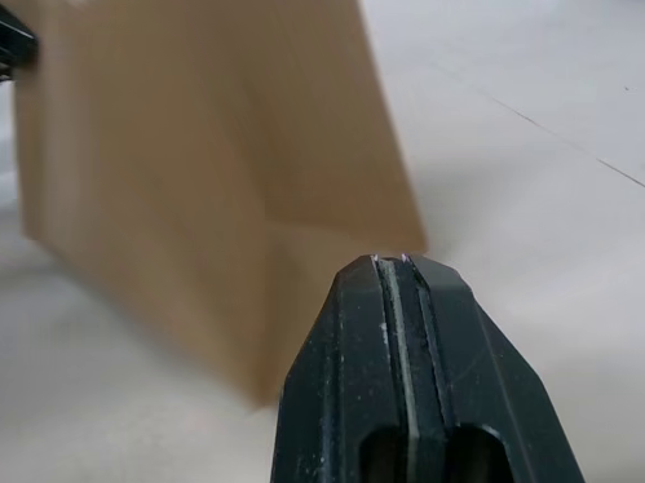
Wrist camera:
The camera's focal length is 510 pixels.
Operator: Which object has the greater depth, the surface at <526, 246> or the surface at <398, 298>?
Robot: surface at <526, 246>
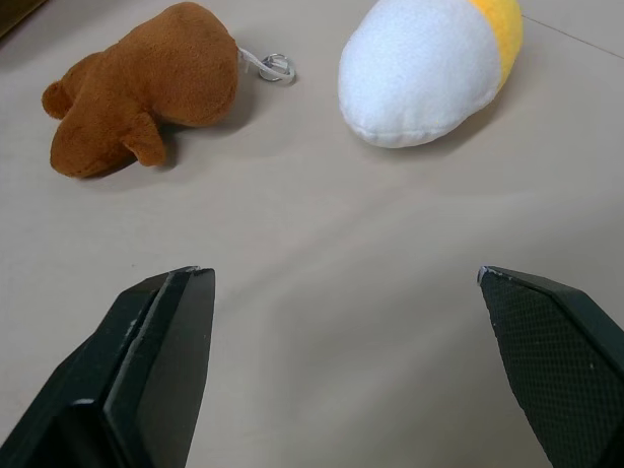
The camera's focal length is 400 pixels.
Operator: Which object has the greater depth, the egg at <425, 66> or the brown toy at <141, 88>?
Robot: brown toy
